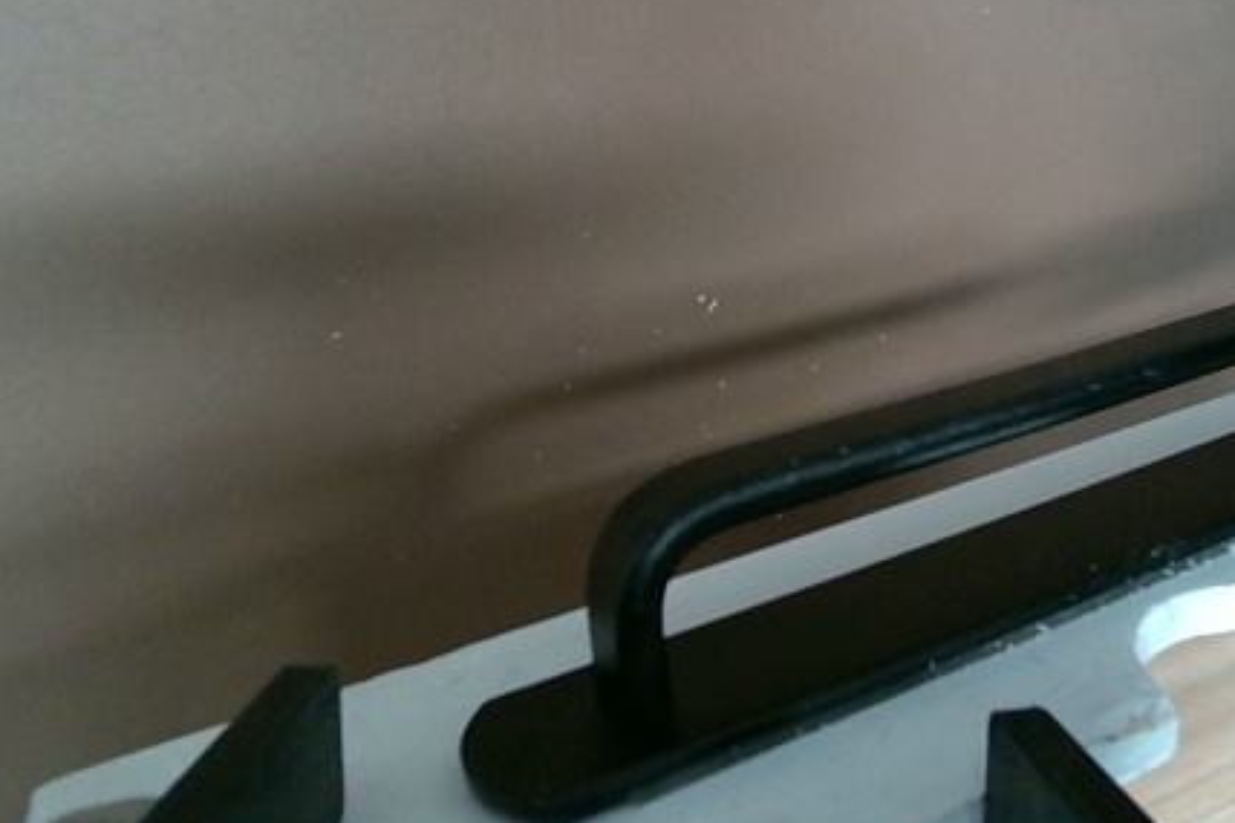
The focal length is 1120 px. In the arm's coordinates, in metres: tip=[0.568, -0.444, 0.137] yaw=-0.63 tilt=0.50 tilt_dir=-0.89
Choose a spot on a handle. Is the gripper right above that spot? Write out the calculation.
Handle: at (673, 512)
Where the gripper would land: (674, 695)
Error right in the image ≈ 0.004 m
Error up in the image ≈ 0.025 m
Image right, in the arm's axes = (cos(yaw), sin(yaw)) = (cos(-0.63), sin(-0.63)) = (0.808, -0.589)
Image up, in the arm's axes = (-sin(yaw), cos(yaw)) = (0.589, 0.808)
Move = error right * image right + error up * image up = 0.004 * (0.808, -0.589) + 0.025 * (0.589, 0.808) = (0.018, 0.018) m
Target = tip + move = (0.568, -0.444) + (0.018, 0.018) = (0.586, -0.426) m
Length of the move = sqrt(0.018^2 + 0.018^2) = 0.025 m
Lined up (within 0.02 m)? 0.025 >= 0.02, so no
